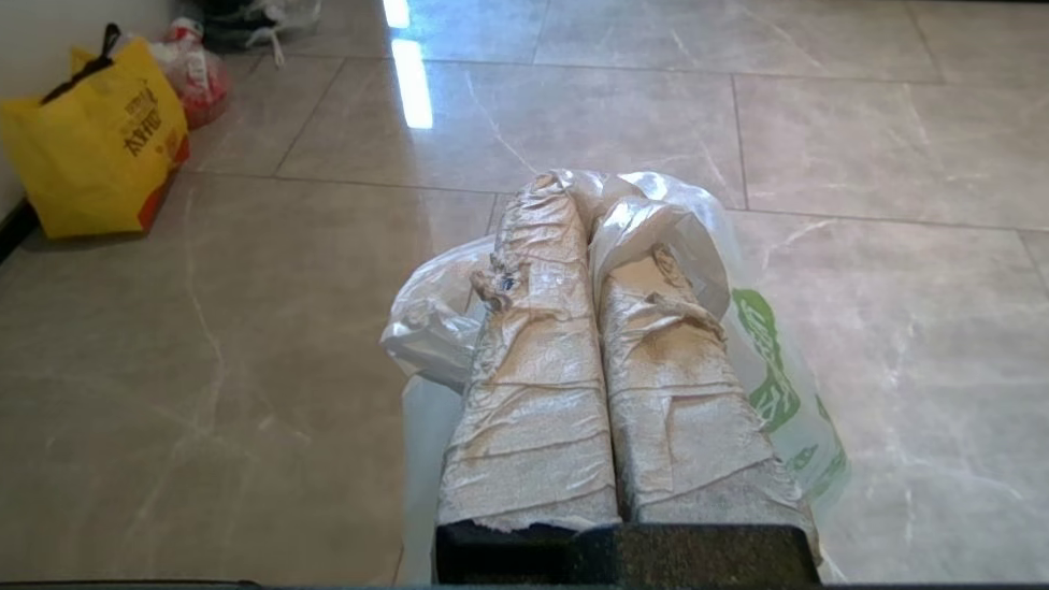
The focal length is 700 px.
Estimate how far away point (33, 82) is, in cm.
116.7
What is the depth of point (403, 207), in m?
1.176
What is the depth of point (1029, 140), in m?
1.256
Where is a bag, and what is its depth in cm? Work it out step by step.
Location: (96, 139)
Endpoints: (24, 188), (177, 98)
Size in pixels = √((177 − 24)² + (188 − 98)²) = 178 px
Physical size ≈ 27.9 cm
Depth = focal length × physical size ÷ size in pixels = 700 × 27.9 ÷ 178 = 109.7 cm
